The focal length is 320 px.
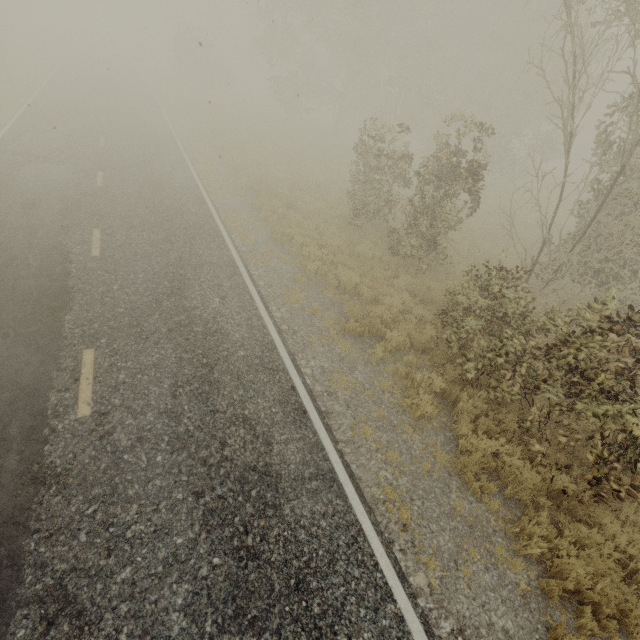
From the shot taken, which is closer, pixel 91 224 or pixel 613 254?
pixel 91 224

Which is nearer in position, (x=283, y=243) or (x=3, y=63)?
(x=283, y=243)

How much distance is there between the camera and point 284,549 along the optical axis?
4.29m

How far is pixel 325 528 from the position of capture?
462cm

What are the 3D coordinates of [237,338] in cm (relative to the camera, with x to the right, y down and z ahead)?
(-185, 41, 717)

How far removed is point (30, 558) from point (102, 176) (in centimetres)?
1278

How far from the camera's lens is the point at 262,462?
5.13m

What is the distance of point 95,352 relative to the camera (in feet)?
19.7

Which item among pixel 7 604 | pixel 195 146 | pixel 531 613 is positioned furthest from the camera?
pixel 195 146

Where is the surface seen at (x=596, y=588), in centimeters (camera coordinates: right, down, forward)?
(402, 390, 465)

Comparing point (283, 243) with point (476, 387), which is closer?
point (476, 387)

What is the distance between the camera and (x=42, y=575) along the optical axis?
3.58 m

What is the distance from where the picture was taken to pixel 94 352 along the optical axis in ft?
19.6

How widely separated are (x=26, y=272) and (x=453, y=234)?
15537 mm

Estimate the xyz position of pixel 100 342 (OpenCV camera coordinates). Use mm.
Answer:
(-4250, 436, 6195)

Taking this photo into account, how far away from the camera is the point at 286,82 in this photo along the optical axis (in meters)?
27.0

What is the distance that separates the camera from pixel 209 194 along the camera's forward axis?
13617mm

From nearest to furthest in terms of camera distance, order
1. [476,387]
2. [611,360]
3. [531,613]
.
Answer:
[531,613] → [611,360] → [476,387]

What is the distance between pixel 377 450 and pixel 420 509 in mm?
1143

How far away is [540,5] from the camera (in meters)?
20.1

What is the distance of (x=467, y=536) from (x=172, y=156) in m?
18.7

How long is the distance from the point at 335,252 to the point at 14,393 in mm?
9405

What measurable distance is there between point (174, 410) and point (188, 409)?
22cm
